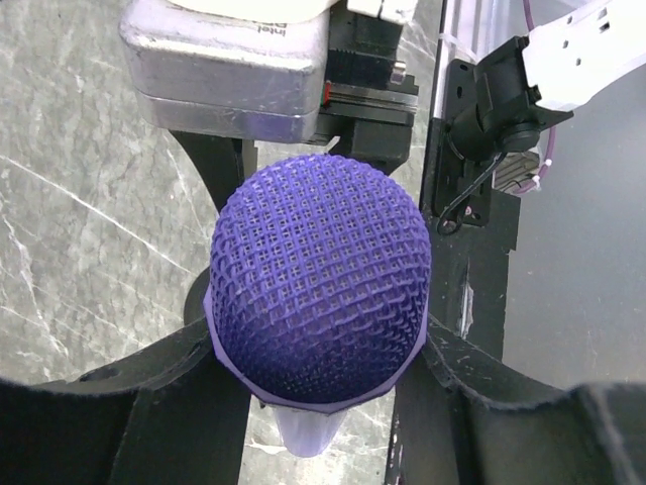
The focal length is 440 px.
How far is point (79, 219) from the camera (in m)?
0.384
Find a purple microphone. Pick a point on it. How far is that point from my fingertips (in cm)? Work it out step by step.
Where the fingertips would meet: pixel (328, 296), depth: about 14.9 cm
Purple microphone: pixel (316, 298), depth: about 7.9 cm
Ahead = object depth - fingertip depth = 7.9 - 14.9 = -7.0 cm
Right of the fingertips: about 0.1 cm
Down from the fingertips: about -0.8 cm
Total distance = sqrt(ahead^2 + right^2 + down^2) = sqrt((-7.0)^2 + 0.1^2 + (-0.8)^2) = 7.0 cm
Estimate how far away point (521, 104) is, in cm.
36.5
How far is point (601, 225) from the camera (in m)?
0.553
